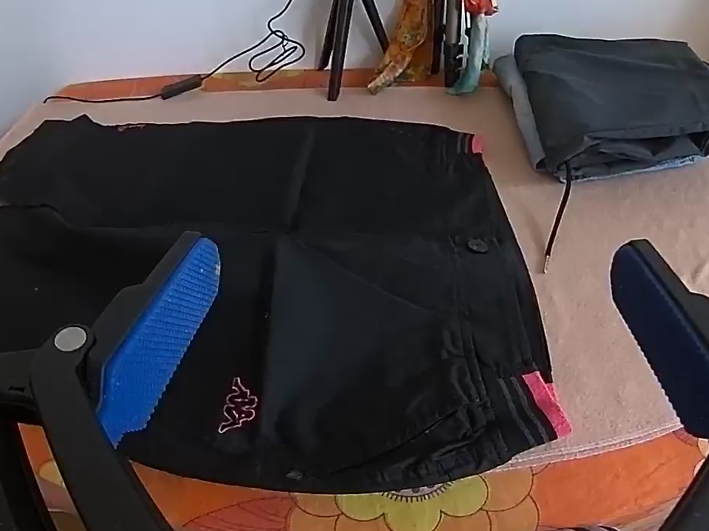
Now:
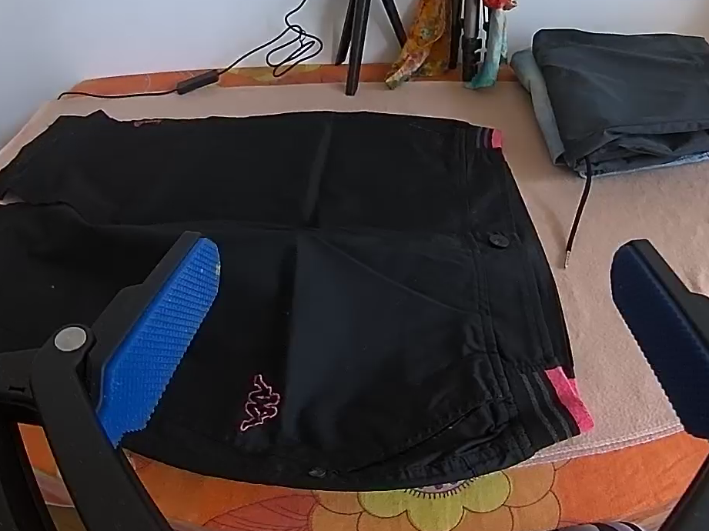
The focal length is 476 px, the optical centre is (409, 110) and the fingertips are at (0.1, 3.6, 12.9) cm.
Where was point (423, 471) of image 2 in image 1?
[400, 474]
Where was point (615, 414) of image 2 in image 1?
[595, 418]
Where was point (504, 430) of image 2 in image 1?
[481, 434]
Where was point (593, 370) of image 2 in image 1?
[573, 375]
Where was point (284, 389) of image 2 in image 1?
[262, 391]
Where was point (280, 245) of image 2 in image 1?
[261, 249]
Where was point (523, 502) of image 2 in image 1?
[502, 506]
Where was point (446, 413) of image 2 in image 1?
[424, 416]
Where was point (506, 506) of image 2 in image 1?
[484, 510]
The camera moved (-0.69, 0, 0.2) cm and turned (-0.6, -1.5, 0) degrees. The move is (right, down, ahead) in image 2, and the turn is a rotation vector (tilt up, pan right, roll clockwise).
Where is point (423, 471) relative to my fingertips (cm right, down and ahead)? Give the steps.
In image 1: (400, 474)
Lens distortion: too large to triangulate
Depth ≈ 20.3 cm
Right of the camera ≈ 0.7 cm
Down from the camera ≈ 19.6 cm
Offset = (right, down, depth) - fingertips = (0.7, 19.6, 20.3) - (0.1, 3.6, 12.9) = (0.6, 16.0, 7.4) cm
Between the fingers? no
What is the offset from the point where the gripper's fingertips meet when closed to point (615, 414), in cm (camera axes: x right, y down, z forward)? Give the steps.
In image 1: (595, 418)
Lens distortion: too large to triangulate
Depth ≈ 23.8 cm
Right of the camera ≈ 13.2 cm
Down from the camera ≈ 19.5 cm
Offset = (right, down, depth) - fingertips = (13.2, 19.5, 23.8) - (0.1, 3.6, 12.9) = (13.1, 15.9, 10.9) cm
Between the fingers? no
